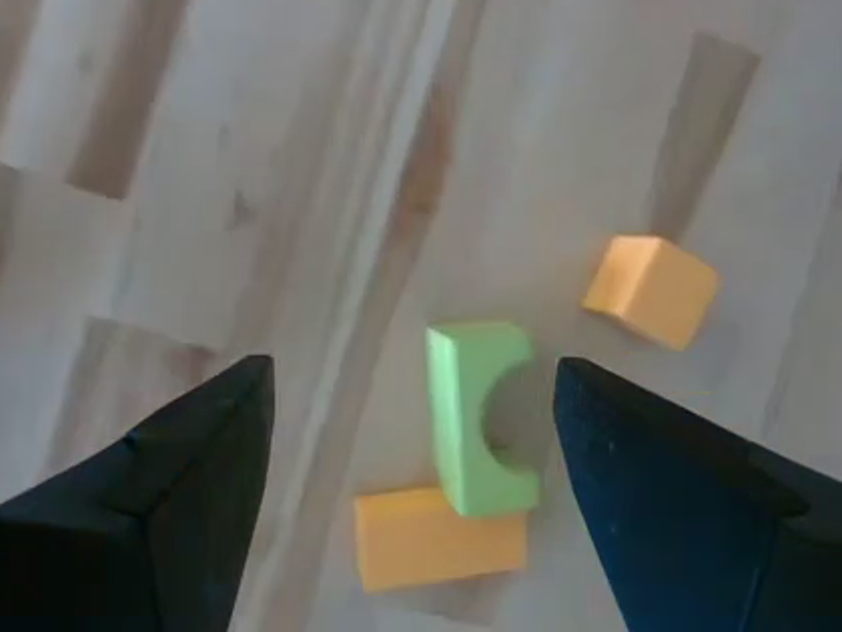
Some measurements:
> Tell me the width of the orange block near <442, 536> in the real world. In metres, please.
A gripper closing on the orange block near <442, 536> needs an opening of about 0.034 m.
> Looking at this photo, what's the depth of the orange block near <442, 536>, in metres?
The estimated depth of the orange block near <442, 536> from the camera is 0.232 m.
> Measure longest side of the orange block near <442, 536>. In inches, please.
The physical length of the orange block near <442, 536> comes to roughly 2.4 in.
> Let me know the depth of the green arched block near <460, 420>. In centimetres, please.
The distance from the camera to the green arched block near <460, 420> is 21.0 cm.
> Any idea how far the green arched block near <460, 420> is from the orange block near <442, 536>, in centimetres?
From the green arched block near <460, 420> to the orange block near <442, 536> it is 5.2 cm.
